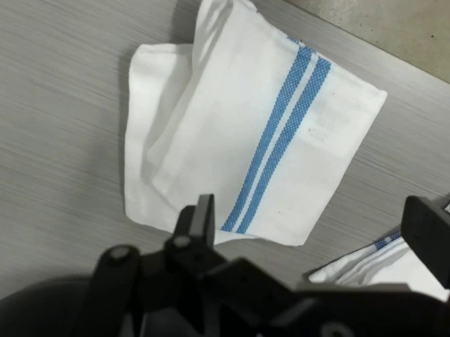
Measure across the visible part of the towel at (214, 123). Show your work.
True size: about 18.0 cm
Endpoints: (129, 77), (335, 189)
Size in pixels = sqrt((335 - 129)^2 + (189 - 77)^2) = 234 px
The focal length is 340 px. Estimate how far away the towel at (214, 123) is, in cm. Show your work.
Depth = focal length * true size / size in pixels = 340 * 18.0 / 234 = 26.2 cm
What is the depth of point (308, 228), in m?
0.295
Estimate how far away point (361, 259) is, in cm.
31.3
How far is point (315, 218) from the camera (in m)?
0.292
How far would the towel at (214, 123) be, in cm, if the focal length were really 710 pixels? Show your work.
Depth = focal length * true size / size in pixels = 710 * 18.0 / 234 = 54.6 cm
